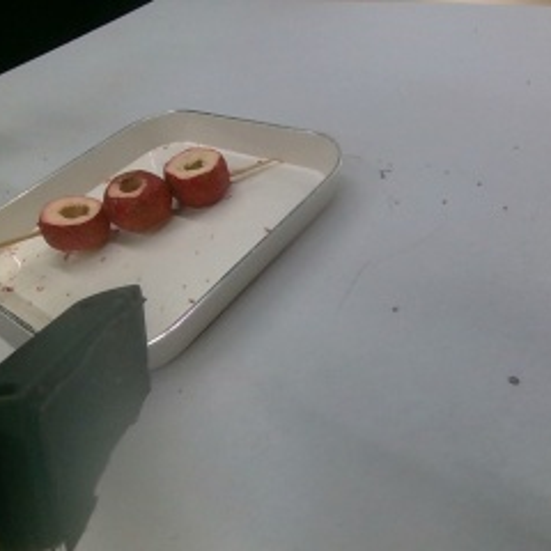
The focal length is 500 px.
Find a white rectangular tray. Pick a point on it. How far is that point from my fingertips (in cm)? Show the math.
Where the fingertips would meet: pixel (353, 304), depth ≈ 11.2 cm
White rectangular tray: pixel (193, 262), depth ≈ 21.2 cm
Forward = object depth − fingertip depth = 21.2 − 11.2 = 10.0 cm
Right of the fingertips ≈ -6.0 cm
Down from the fingertips ≈ -1.2 cm
Straight-line distance = √(forward² + right² + down²) = √(10.0² + (-6.0)² + (-1.2)²) = 11.7 cm
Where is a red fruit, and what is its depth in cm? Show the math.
Pixel: (198, 173)
Opposite edges: (174, 190), (225, 164)
Size in the image = √((225 − 174)² + (190 − 164)²) = 57 px
Actual size ≈ 2.7 cm
Depth = focal length × actual size / size in the image = 500 × 2.7 / 57 = 23.7 cm
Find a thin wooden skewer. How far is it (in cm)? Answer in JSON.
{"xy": [237, 175], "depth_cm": 25.7}
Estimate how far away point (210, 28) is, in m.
0.470
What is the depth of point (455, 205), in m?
0.211
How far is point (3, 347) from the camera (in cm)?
20.1
